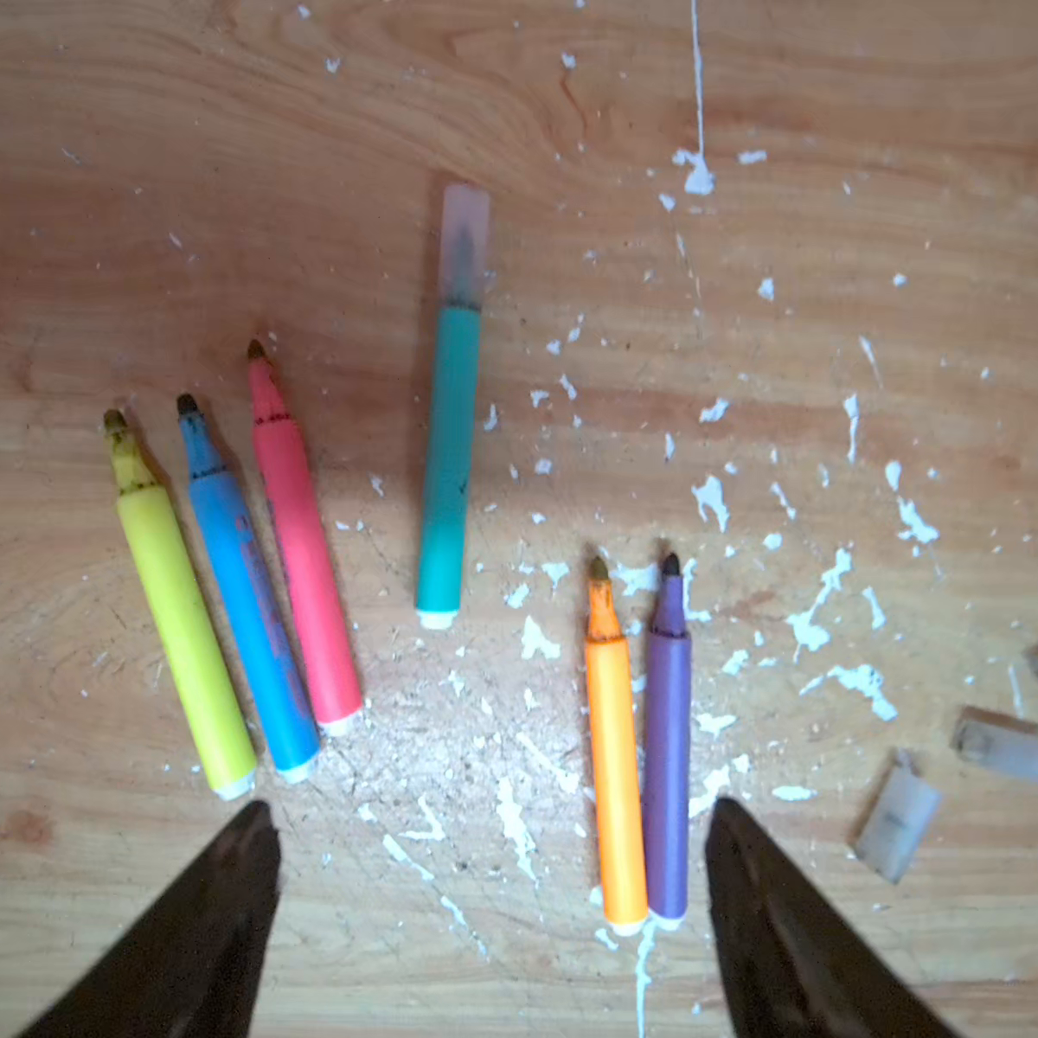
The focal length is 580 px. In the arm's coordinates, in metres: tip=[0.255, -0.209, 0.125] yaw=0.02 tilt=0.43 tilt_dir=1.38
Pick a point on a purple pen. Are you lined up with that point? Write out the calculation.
Purple pen: at (669, 632)
Going straight down, the gripper lands at: (445, 640)
Error right in the picture ≈ 0.077 m
Error up in the picture ≈ 0.003 m
Picture right, in the arm's axes = (cos(yaw), sin(yaw)) = (cos(0.02), sin(0.02)) = (1.000, 0.020)
Picture up, in the arm's axes = (-sin(yaw), cos(yaw)) = (-0.020, 1.000)
Move = error right × picture right + error up × picture up = 0.077 × (1.000, 0.020) + 0.003 × (-0.020, 1.000) = (0.077, 0.005) m
New position = tip + move = (0.255, -0.209) + (0.077, 0.005) = (0.332, -0.204) m
Length of the move = √(0.077² + 0.005²) = 0.077 m
Lined up (within 0.02 m)? 0.077 ≥ 0.02, so no
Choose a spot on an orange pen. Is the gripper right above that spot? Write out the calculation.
Orange pen: at (605, 643)
Going straight down, the gripper lands at: (445, 640)
Error right in the picture ≈ 0.053 m
Error up in the picture ≈ 0.001 m
Picture right, in the arm's axes = (cos(yaw), sin(yaw)) = (cos(0.02), sin(0.02)) = (1.000, 0.020)
Picture up, in the arm's axes = (-sin(yaw), cos(yaw)) = (-0.020, 1.000)
Move = error right × picture right + error up × picture up = 0.053 × (1.000, 0.020) + 0.001 × (-0.020, 1.000) = (0.053, 0.002) m
New position = tip + move = (0.255, -0.209) + (0.053, 0.002) = (0.308, -0.207) m
Length of the move = √(0.053² + 0.002²) = 0.053 m
Lined up (within 0.02 m)? 0.053 ≥ 0.02, so no
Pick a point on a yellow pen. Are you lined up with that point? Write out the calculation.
Yellow pen: at (144, 499)
Going straight down, the gripper lands at: (445, 640)
Error right in the picture ≈ -0.095 m
Error up in the picture ≈ 0.047 m
Picture right, in the arm's axes = (cos(yaw), sin(yaw)) = (cos(0.02), sin(0.02)) = (1.000, 0.020)
Picture up, in the arm's axes = (-sin(yaw), cos(yaw)) = (-0.020, 1.000)
Move = error right × picture right + error up × picture up = -0.095 × (1.000, 0.020) + 0.047 × (-0.020, 1.000) = (-0.096, 0.045) m
New position = tip + move = (0.255, -0.209) + (-0.096, 0.045) = (0.159, -0.164) m
Length of the move = √((-0.096)² + 0.045²) = 0.106 m
Lined up (within 0.02 m)? 0.106 ≥ 0.02, so no
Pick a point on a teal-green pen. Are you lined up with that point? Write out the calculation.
Teal-green pen: at (466, 203)
Going straight down, the gripper lands at: (445, 640)
Error right in the picture ≈ 0.008 m
Error up in the picture ≈ 0.140 m
Picture right, in the arm's axes = (cos(yaw), sin(yaw)) = (cos(0.02), sin(0.02)) = (1.000, 0.020)
Picture up, in the arm's axes = (-sin(yaw), cos(yaw)) = (-0.020, 1.000)
Move = error right × picture right + error up × picture up = 0.008 × (1.000, 0.020) + 0.140 × (-0.020, 1.000) = (0.005, 0.140) m
New position = tip + move = (0.255, -0.209) + (0.005, 0.140) = (0.260, -0.069) m
Length of the move = √(0.005² + 0.140²) = 0.140 m
Lined up (within 0.02 m)? 0.140 ≥ 0.02, so no
